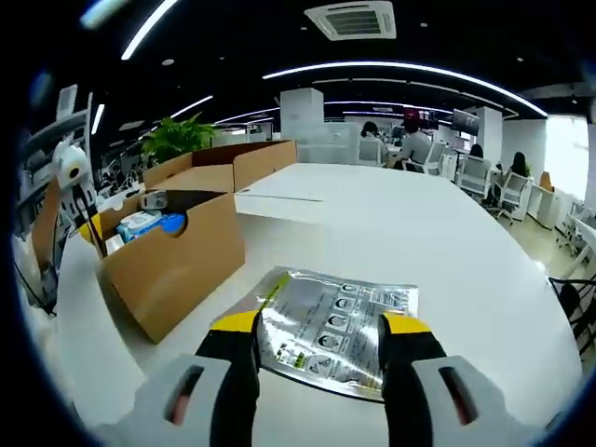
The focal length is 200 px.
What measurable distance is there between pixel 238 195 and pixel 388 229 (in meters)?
0.413

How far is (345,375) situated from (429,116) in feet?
11.371

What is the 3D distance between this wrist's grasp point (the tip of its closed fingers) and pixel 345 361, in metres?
0.045

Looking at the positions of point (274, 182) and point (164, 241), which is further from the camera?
point (274, 182)

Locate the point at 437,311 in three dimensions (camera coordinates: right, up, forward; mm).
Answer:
(119, -82, 150)

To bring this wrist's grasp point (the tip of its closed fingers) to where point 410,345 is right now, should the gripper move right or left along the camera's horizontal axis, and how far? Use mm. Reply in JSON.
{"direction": "right", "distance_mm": 31}

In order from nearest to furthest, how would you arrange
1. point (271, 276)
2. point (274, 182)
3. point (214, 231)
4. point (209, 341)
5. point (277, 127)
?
point (209, 341), point (214, 231), point (271, 276), point (274, 182), point (277, 127)

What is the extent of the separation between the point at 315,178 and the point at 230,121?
17.325 feet

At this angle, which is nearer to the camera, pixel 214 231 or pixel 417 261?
pixel 214 231

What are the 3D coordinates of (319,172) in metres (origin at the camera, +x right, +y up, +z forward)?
(0.024, 0.220, 0.779)

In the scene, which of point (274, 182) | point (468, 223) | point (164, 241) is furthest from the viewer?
point (274, 182)

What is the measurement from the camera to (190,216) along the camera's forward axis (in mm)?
147

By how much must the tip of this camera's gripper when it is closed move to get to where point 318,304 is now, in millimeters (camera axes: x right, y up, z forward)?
(-8, -16, 43)

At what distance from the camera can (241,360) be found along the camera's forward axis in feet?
0.199

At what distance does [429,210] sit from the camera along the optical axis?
15.18 inches

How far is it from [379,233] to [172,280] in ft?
0.928

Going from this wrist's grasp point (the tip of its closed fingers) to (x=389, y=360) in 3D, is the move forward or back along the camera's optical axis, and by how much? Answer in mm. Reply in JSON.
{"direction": "back", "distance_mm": 66}

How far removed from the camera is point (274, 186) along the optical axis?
590 millimetres

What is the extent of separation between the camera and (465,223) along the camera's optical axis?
325 mm

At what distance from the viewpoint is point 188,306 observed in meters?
0.151

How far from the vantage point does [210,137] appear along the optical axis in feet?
2.367

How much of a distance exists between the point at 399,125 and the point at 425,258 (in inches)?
210.81

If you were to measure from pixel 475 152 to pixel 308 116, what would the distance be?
14.125 ft

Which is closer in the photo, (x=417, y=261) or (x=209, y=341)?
(x=209, y=341)

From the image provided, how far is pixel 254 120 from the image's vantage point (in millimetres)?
4667

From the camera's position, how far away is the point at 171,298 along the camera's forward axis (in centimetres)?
13.2

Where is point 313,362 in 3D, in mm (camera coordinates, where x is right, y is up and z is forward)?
(-1, -98, 117)
